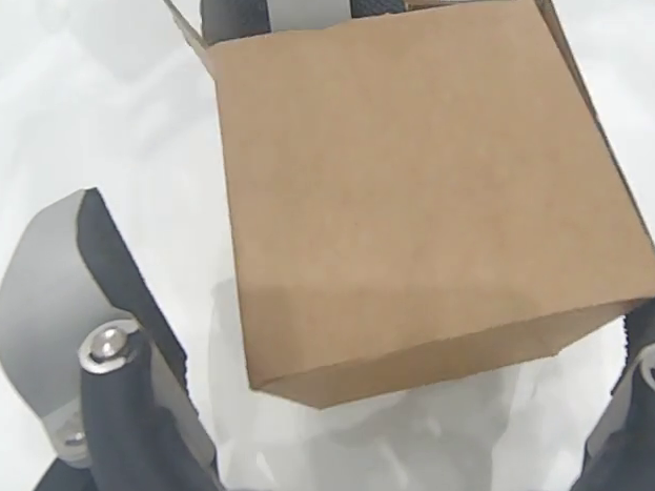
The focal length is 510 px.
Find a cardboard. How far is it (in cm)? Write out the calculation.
Position in the image: (431, 207)
Edges: (229, 208), (601, 128)
Size in the image = √((601 − 229)² + (208 − 128)²) = 381 px
Physical size ≈ 8.1 cm
Depth = focal length × physical size / size in the image = 510 × 8.1 / 381 = 10.8 cm
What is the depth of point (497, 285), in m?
0.095
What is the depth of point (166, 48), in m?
0.221
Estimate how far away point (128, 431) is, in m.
0.069
